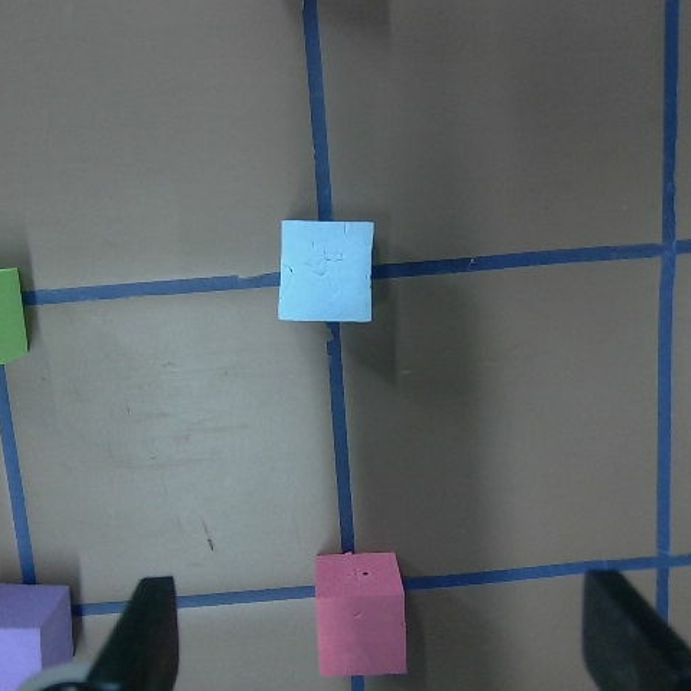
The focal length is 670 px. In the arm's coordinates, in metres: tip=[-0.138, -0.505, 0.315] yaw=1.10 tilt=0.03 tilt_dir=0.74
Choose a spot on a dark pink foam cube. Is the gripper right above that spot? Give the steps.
Dark pink foam cube: at (359, 586)
Where the gripper would land: (332, 373)
Gap right in the image ~ 0.015 m
Gap up in the image ~ -0.145 m
Image right, in the arm's axes = (cos(yaw), sin(yaw)) = (cos(1.10), sin(1.10)) = (0.454, 0.891)
Image up, in the arm's axes = (-sin(yaw), cos(yaw)) = (-0.891, 0.454)
Move = gap right * image right + gap up * image up = 0.015 * (0.454, 0.891) + (-0.145) * (-0.891, 0.454) = (0.136, -0.052) m
Goal = tip + move = (-0.138, -0.505) + (0.136, -0.052) = (-0.002, -0.557) m
Length of the move = sqrt(0.136**2 + (-0.052)**2) = 0.146 m
Lined up (within 0.02 m)? 0.146 >= 0.02, so no
